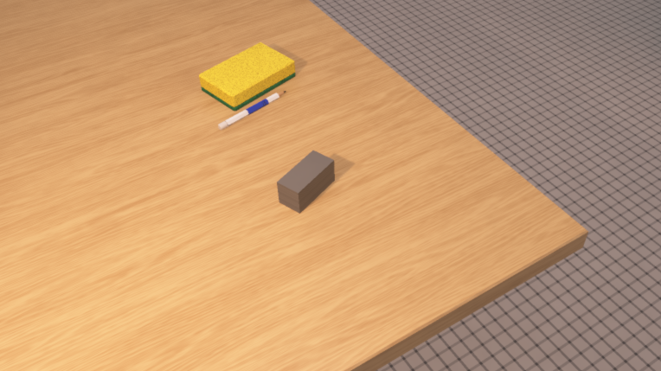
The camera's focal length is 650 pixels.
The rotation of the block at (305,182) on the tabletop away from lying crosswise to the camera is 53 degrees.
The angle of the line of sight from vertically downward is 46 degrees.
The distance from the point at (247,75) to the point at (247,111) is 0.055m.
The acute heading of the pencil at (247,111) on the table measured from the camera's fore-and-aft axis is 48 degrees.
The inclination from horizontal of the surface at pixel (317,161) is 0 degrees.
